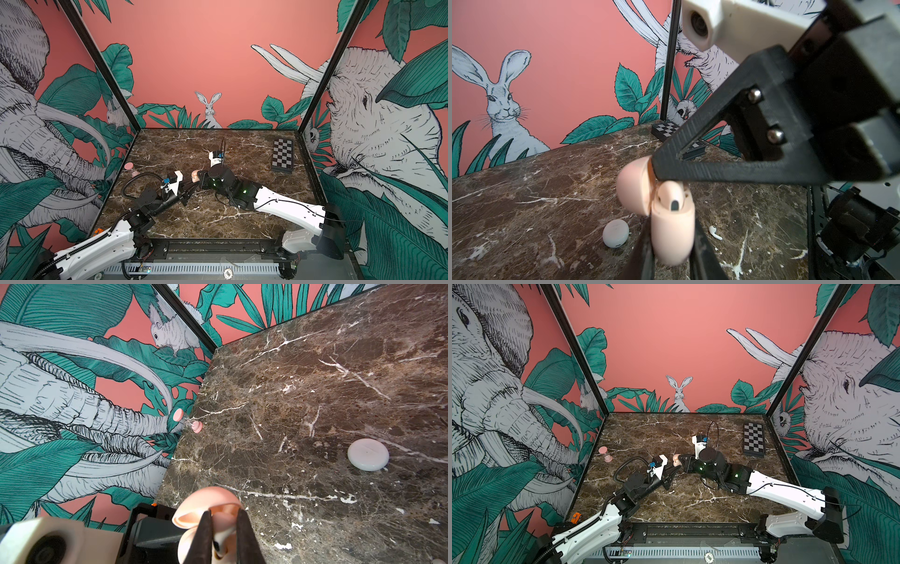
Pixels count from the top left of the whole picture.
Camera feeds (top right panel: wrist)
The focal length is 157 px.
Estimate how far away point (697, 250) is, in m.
0.07
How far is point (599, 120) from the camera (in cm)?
67.4
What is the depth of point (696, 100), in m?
0.83
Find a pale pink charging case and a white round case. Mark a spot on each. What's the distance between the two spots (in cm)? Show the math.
Pale pink charging case: pixel (673, 230), depth ≈ 6.5 cm
White round case: pixel (616, 233), depth ≈ 30.4 cm
Difference in the image plane ≈ 17.7 cm
Depth difference = 30.4 - 6.5 = 23.9 cm
Straight-line distance = √(difference in the image plane² + depth difference²) = √(17.7² + 23.9²) = 29.7 cm
